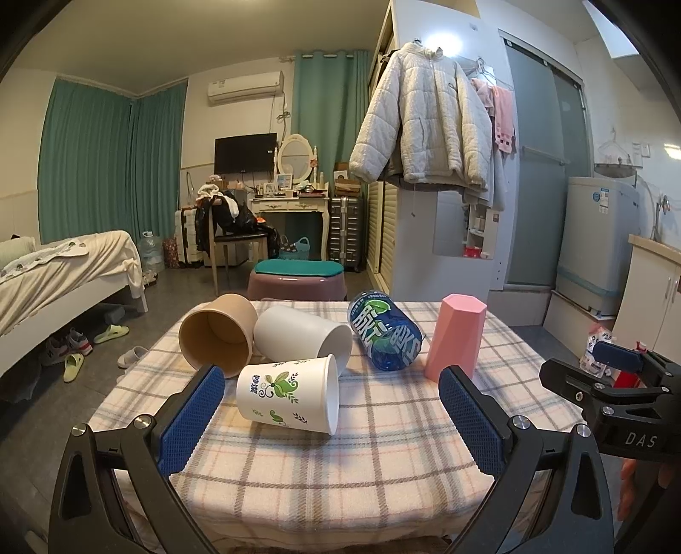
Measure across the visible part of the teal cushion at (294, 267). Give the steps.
Physical span ≈ 31.1 cm
Opposite edges: (256, 266), (343, 270)
Apparent span = sqrt((343 - 256)^2 + (270 - 266)^2) = 87 px
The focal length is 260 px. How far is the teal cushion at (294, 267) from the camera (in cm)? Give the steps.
Depth = focal length * physical span / apparent span = 260 * 31.1 / 87 = 92.9 cm
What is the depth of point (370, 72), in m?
2.068
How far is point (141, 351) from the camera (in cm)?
102.2
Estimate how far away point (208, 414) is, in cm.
8.7
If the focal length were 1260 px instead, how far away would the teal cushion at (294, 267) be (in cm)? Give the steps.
Depth = focal length * physical span / apparent span = 1260 * 31.1 / 87 = 450.4 cm
